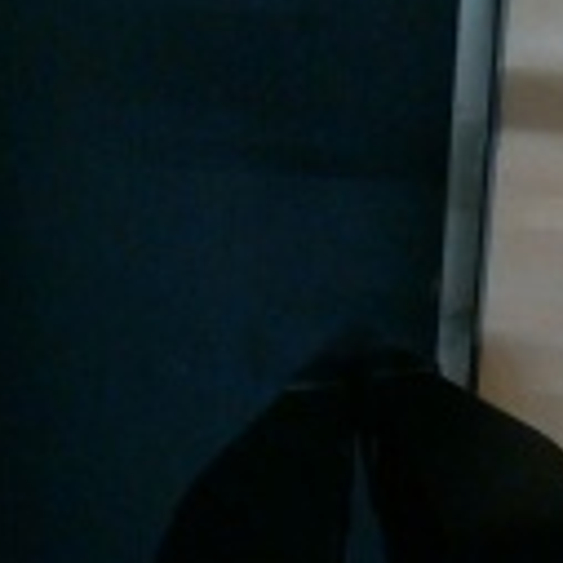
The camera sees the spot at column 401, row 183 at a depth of 23.9 centimeters.
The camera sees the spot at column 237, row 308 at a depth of 25.8 centimeters.
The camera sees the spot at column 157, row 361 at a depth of 26.7 centimeters.
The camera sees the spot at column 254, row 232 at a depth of 25.1 centimeters.
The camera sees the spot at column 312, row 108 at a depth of 24.0 centimeters.
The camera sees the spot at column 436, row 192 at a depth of 23.8 centimeters.
